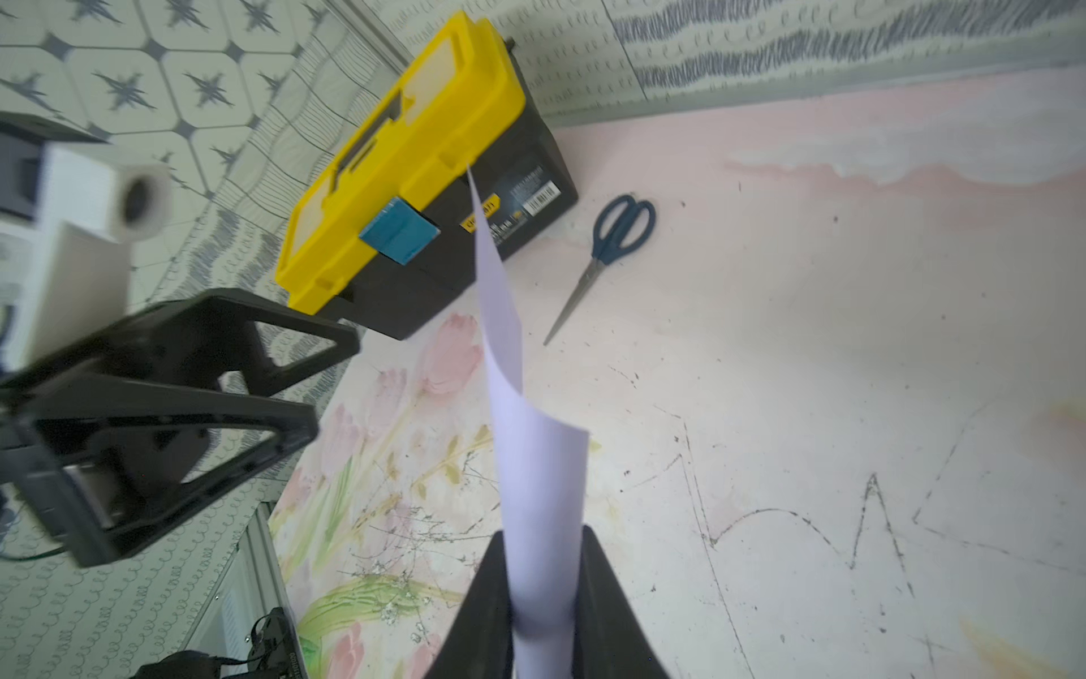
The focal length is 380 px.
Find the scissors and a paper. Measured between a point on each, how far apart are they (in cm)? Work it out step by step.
Scissors: at (608, 248), depth ≈ 38.6 cm
Paper: at (529, 434), depth ≈ 5.7 cm
Offset in the image plane ≈ 11.8 cm
Depth offset = 38.6 - 5.7 = 32.9 cm
Total distance = sqrt(offset in the image plane^2 + depth offset^2) = sqrt(11.8^2 + 32.9^2) = 35.0 cm
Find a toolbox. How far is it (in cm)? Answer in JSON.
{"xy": [379, 253], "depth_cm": 42.3}
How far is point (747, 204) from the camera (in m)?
0.325
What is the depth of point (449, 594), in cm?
36.0
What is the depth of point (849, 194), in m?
0.280
